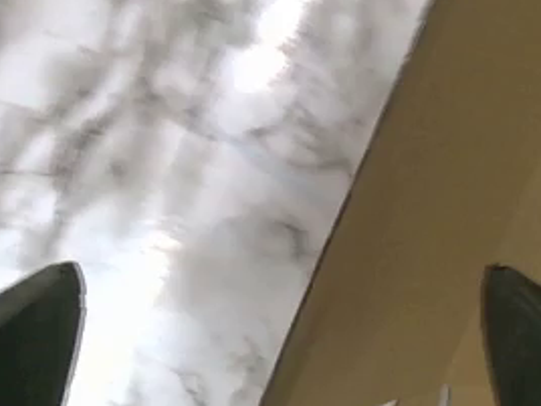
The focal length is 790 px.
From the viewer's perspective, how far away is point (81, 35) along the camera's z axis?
351 millimetres

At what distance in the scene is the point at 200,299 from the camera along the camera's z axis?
13.67 inches

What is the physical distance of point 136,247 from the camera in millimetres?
347

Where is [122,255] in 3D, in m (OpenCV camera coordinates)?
(-0.064, 0.023, 0.347)

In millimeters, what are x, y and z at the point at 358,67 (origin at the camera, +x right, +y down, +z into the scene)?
(40, -61, 354)

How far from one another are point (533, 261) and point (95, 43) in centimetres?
20.7

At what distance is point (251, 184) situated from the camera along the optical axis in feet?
1.148

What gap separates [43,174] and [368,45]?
154 mm

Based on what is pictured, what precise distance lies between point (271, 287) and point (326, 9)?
127 mm

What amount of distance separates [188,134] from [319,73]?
64mm

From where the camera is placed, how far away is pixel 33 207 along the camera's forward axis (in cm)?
34.7

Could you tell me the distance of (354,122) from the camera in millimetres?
353

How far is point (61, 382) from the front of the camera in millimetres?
139

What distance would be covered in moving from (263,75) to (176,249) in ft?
0.281

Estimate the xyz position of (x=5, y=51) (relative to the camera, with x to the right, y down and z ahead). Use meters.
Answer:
(-0.115, -0.066, 0.349)

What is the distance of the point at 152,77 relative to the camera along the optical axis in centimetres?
35.1

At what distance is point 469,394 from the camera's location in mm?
317
